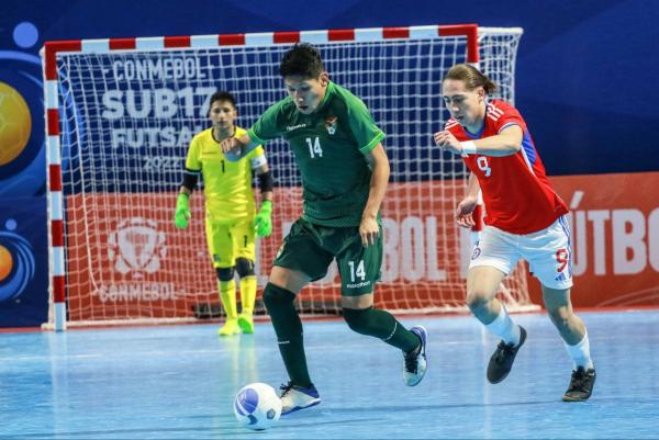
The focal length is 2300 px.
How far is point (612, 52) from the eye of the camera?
28687 millimetres

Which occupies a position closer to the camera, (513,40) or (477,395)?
(477,395)

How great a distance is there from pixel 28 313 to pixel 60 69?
10.6 ft

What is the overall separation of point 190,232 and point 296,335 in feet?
44.2

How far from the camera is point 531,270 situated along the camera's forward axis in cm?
1305

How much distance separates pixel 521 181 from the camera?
1277cm

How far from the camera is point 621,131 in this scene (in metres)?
28.6

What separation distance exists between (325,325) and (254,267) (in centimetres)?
96

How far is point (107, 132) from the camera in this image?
27.8m

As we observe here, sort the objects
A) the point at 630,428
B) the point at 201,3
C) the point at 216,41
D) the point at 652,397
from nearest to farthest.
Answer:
the point at 630,428 → the point at 652,397 → the point at 216,41 → the point at 201,3

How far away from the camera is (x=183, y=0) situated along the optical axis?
93.9ft

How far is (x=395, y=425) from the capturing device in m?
11.5

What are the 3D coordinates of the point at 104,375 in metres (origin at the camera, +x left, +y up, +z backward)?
(1.61, -1.11, -16.42)

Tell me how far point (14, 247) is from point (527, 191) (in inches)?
539

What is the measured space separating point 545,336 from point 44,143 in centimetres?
993

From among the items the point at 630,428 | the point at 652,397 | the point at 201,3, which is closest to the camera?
the point at 630,428

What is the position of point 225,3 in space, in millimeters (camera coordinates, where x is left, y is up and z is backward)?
(1285, 2679, -28453)

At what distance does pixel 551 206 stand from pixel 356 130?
1.23 m

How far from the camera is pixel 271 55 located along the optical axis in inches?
1105

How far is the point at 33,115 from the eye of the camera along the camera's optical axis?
28156 mm

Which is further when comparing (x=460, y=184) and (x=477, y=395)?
(x=460, y=184)

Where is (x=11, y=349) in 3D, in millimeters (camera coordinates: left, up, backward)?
(2887, -1177, -20859)

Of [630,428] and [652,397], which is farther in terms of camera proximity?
[652,397]
